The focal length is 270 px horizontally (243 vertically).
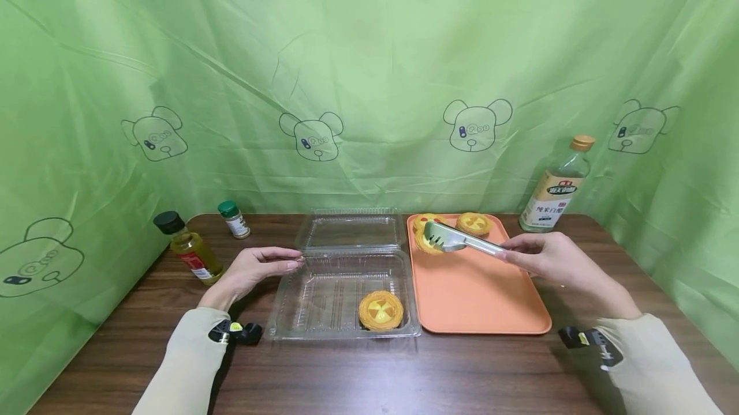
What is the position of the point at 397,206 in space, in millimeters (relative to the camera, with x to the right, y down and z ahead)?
(63, 0, 660)

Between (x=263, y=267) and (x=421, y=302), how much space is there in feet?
0.927

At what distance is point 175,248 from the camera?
18.18 inches

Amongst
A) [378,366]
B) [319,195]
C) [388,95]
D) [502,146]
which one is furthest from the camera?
[319,195]

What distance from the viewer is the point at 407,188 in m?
0.629

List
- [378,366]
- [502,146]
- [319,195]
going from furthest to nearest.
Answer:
1. [319,195]
2. [502,146]
3. [378,366]

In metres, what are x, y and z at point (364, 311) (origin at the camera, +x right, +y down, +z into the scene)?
(-0.012, 0.189, 0.436)

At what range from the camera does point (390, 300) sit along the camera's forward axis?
1.481 feet

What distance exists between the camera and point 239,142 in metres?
0.550

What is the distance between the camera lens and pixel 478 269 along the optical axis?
540mm

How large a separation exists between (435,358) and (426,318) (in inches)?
2.47

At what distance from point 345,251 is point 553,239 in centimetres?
36.0

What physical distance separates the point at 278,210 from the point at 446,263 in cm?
43.1

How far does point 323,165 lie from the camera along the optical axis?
0.576 metres

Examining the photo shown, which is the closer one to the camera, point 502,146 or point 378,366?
point 378,366

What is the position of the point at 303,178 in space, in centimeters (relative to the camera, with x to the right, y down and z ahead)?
(-15.3, -7.1, 60.0)

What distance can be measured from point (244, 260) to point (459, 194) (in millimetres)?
480

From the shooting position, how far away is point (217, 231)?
68.9cm

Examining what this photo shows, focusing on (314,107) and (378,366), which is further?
(314,107)

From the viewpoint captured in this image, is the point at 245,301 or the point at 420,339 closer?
the point at 420,339

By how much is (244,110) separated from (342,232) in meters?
0.343

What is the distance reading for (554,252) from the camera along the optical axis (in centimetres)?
37.9

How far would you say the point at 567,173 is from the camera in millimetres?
508
